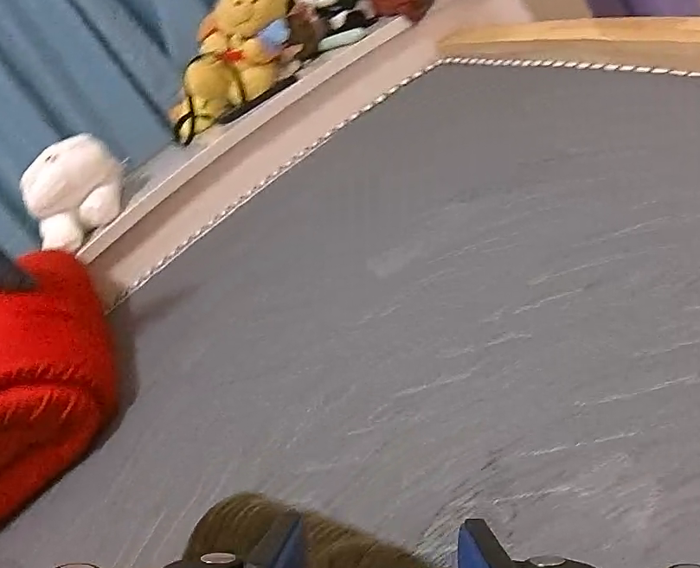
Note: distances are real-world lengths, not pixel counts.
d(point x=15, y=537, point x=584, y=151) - 88.1 centimeters
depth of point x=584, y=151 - 64.7 centimeters
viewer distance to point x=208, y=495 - 56.0 centimeters
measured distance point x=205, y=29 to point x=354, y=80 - 46.2 centimeters
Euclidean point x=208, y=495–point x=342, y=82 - 95.1 centimeters
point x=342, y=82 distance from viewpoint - 128.5 centimeters
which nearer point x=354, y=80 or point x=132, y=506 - point x=132, y=506
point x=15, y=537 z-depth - 77.6 centimeters
